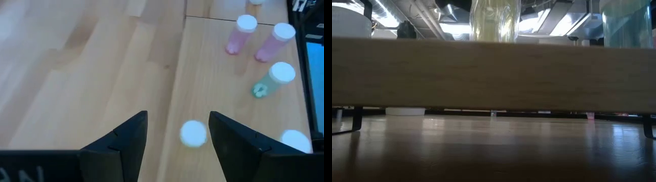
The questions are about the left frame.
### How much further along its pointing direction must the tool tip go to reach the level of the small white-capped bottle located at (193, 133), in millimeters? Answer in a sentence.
Ignoring sideways offset, the small white-capped bottle located at (193, 133) is ahead of the fingertips along the tool axis by 47 millimeters.

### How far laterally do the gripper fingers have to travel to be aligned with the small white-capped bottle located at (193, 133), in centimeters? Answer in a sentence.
The lateral offset of the small white-capped bottle located at (193, 133) from the gripper fingertips is 2.0 centimeters right.

